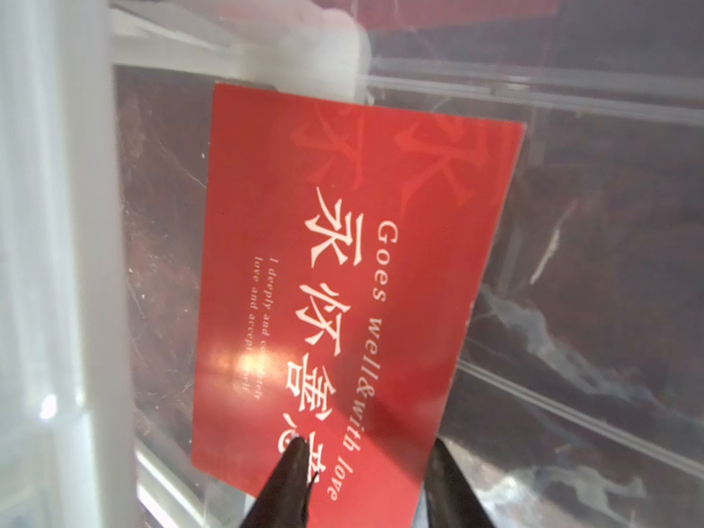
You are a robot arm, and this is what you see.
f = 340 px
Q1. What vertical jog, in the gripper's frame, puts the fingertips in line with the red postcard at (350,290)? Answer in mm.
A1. 40 millimeters up.

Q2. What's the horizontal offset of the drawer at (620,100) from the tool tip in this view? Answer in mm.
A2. 53 millimeters to the right.

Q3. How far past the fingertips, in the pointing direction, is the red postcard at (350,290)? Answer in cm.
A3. Approximately 1.5 centimeters.

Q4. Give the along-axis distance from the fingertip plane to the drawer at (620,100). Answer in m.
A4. Approximately 0.014 meters.

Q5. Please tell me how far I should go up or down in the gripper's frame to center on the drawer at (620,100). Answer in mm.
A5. 84 millimeters up.

